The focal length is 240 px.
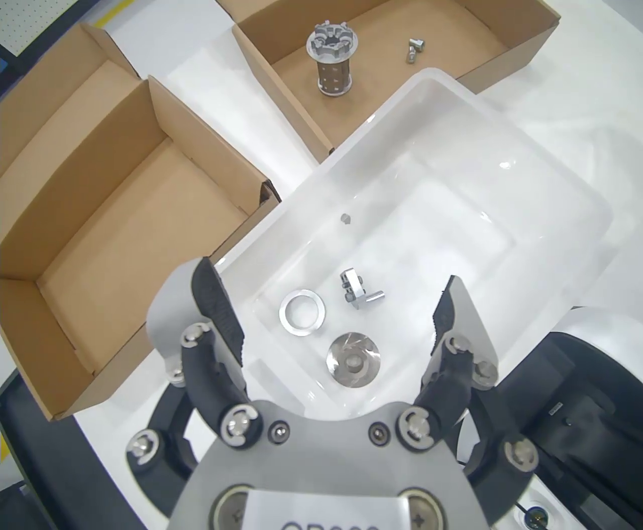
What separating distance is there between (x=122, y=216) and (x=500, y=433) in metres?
0.413

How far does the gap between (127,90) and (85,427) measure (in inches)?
16.31

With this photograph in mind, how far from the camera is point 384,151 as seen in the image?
25.4 centimetres

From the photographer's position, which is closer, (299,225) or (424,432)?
(424,432)

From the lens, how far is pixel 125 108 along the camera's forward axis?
0.267 m

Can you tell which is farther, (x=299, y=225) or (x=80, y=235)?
(x=80, y=235)

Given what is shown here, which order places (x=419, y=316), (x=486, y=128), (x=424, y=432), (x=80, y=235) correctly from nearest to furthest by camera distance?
(x=424, y=432) → (x=486, y=128) → (x=419, y=316) → (x=80, y=235)

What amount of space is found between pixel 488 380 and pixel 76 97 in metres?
0.523

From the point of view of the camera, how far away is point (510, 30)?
0.881ft

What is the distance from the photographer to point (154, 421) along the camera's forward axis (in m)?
0.074

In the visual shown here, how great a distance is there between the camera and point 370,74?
0.295 meters

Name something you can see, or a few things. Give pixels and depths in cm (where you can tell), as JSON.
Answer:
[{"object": "flanged disc", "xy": [353, 359], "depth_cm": 24.4}, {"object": "L-shaped bracket", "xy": [358, 292], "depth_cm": 24.8}, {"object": "machined ring", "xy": [301, 311]}]

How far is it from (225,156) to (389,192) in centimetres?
17.8

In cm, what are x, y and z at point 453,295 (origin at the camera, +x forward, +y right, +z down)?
(10.2, 5.8, 1.2)

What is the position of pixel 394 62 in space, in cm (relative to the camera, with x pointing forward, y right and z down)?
(29.4, 9.5, -26.1)

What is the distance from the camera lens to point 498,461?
0.060 m

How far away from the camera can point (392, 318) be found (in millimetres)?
260

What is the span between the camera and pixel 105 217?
309 millimetres
